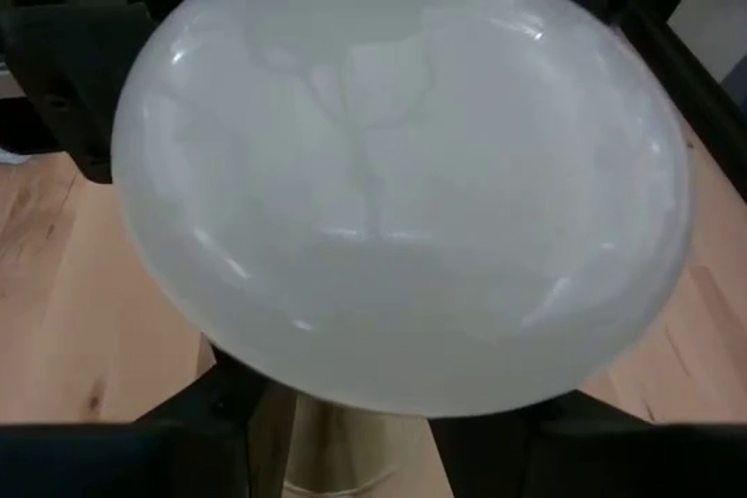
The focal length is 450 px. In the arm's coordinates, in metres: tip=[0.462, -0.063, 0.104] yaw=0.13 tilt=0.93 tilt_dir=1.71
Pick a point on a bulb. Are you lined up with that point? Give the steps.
Bulb: at (401, 208)
Going straight down, the gripper lands at: (357, 324)
Offset right in the picture ≈ 0.002 m
Offset up in the picture ≈ -0.005 m (measured in the arm's xy plane; from this camera angle, the point appears above the landing spot)
Picture right, in the arm's axes = (cos(yaw), sin(yaw)) = (cos(0.13), sin(0.13)) = (0.992, 0.130)
Picture up, in the arm's axes = (-sin(yaw), cos(yaw)) = (-0.130, 0.992)
Move = offset right × picture right + offset up × picture up = 0.002 × (0.992, 0.130) + (-0.005) × (-0.130, 0.992) = (0.003, -0.005) m
Goal = tip + move = (0.462, -0.063) + (0.003, -0.005) = (0.465, -0.068) m
Length of the move = √(0.003² + (-0.005)²) = 0.006 m
Lined up (within 0.02 m)? 0.006 < 0.02, so yes
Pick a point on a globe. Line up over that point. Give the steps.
Globe: at (282, 352)
Going straight down, the gripper lands at: (357, 324)
Offset right in the picture ≈ -0.014 m
Offset up in the picture ≈ -0.022 m
Picture right, in the arm's axes = (cos(yaw), sin(yaw)) = (cos(0.13), sin(0.13)) = (0.992, 0.130)
Picture up, in the arm's axes = (-sin(yaw), cos(yaw)) = (-0.130, 0.992)
Move = offset right × picture right + offset up × picture up = -0.014 × (0.992, 0.130) + (-0.022) × (-0.130, 0.992) = (-0.011, -0.024) m
Goal = tip + move = (0.462, -0.063) + (-0.011, -0.024) = (0.451, -0.087) m
Length of the move = √((-0.011)² + (-0.024)²) = 0.026 m
Lined up already (within 0.02 m)? 0.026 ≥ 0.02, so no
